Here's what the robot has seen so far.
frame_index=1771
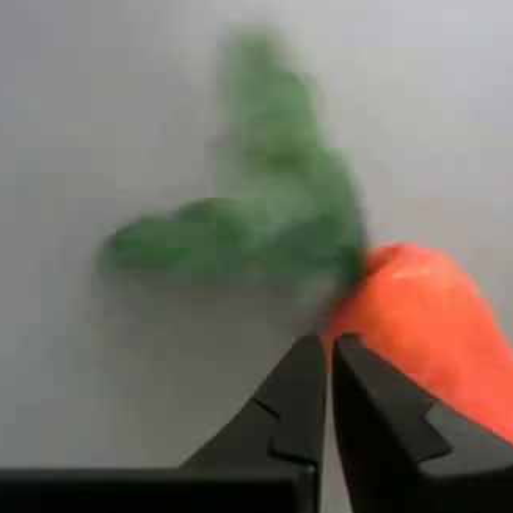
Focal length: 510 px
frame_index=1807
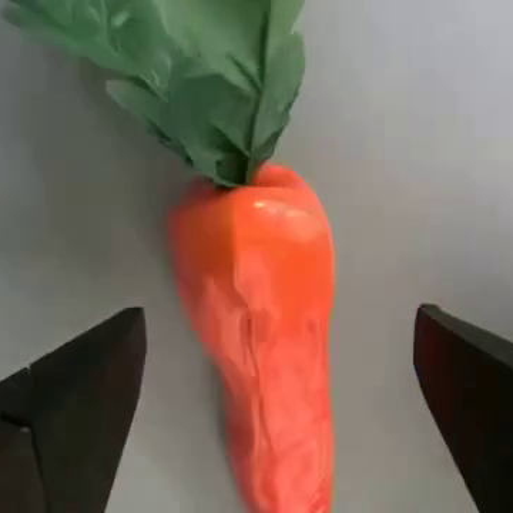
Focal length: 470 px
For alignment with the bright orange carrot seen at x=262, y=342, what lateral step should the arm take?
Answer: Roughly 0.6 cm left.
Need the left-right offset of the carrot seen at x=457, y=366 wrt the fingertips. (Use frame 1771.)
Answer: About 3.8 cm right, I think.
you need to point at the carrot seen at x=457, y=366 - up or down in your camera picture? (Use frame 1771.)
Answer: I'd say down.
